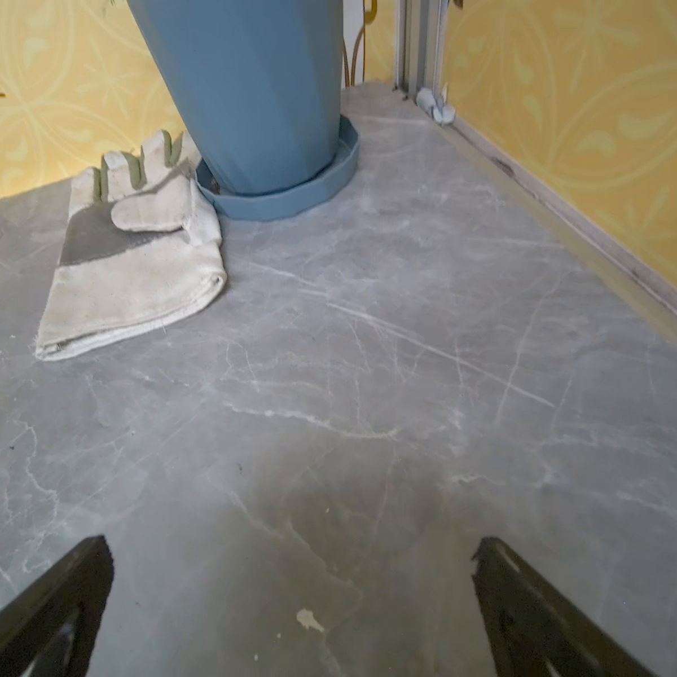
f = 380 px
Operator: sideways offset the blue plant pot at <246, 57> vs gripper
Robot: About 0.9 inches left, I think.
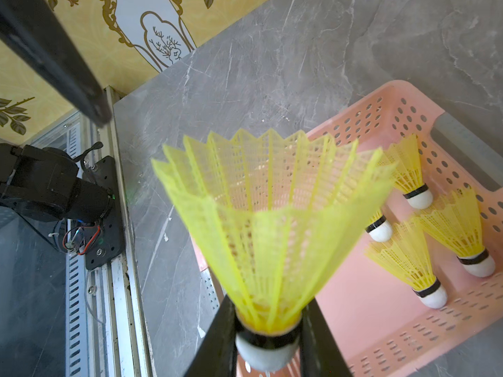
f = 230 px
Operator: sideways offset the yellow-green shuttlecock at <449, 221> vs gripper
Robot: About 7.6 inches right, I think.
